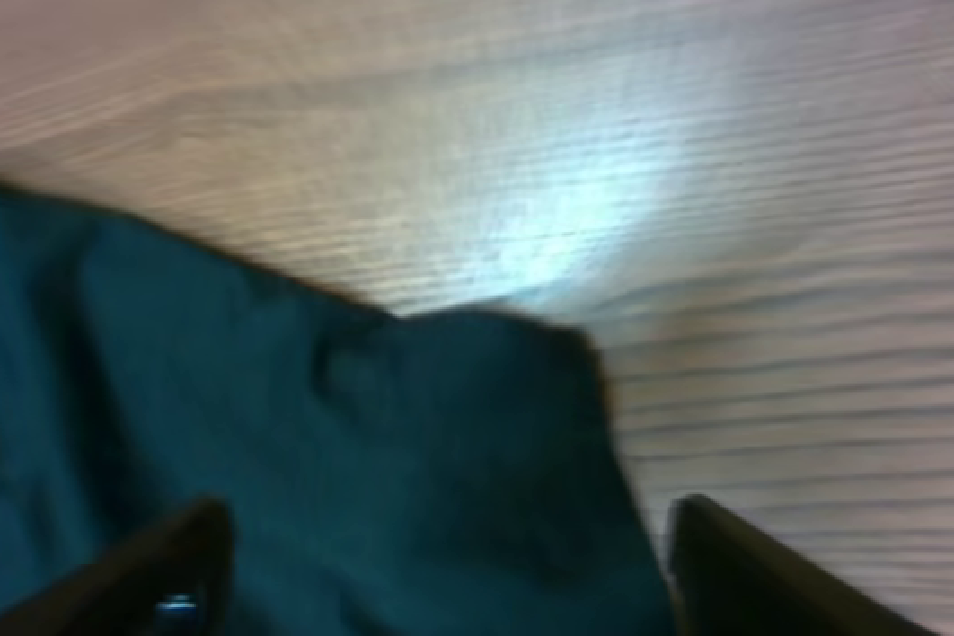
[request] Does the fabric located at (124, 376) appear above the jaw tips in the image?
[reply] Yes.
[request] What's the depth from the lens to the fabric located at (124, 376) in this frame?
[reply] 25.2 centimeters.
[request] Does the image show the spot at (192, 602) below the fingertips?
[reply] Yes.
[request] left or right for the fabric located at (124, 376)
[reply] Left.
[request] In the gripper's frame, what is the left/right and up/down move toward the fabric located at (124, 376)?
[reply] 14.2 centimeters to the left, 6.0 centimeters down.
